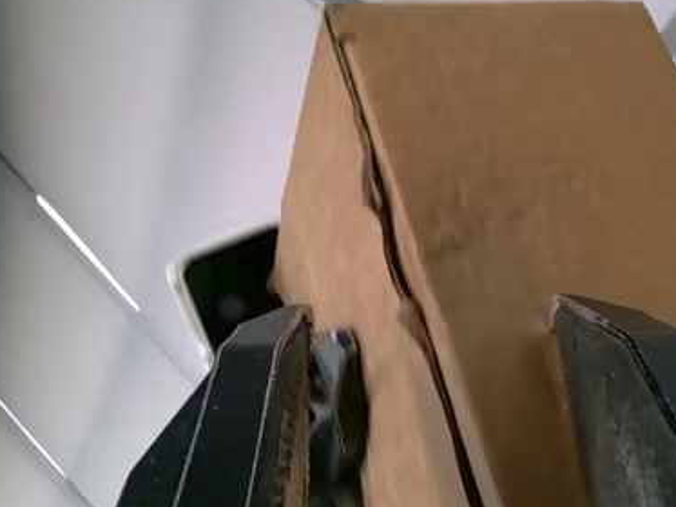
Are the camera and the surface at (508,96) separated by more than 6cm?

yes

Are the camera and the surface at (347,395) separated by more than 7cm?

yes

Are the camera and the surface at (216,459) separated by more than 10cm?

no

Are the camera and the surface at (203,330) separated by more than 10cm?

yes

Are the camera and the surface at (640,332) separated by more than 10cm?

no

